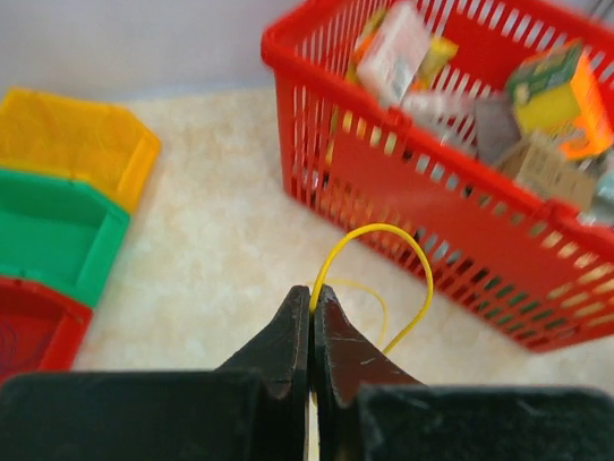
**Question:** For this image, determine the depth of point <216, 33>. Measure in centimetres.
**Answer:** 63.4

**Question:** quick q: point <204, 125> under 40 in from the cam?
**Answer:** yes

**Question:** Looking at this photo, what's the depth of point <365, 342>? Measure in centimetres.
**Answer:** 9.2

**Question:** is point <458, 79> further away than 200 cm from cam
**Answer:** no

